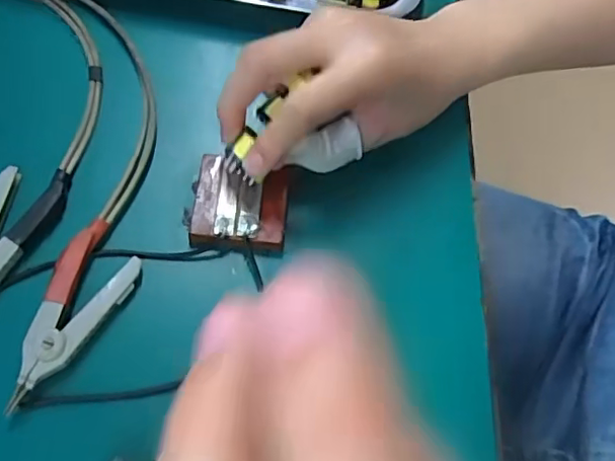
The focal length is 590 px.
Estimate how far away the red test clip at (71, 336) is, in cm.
28.5
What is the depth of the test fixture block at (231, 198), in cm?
31.6
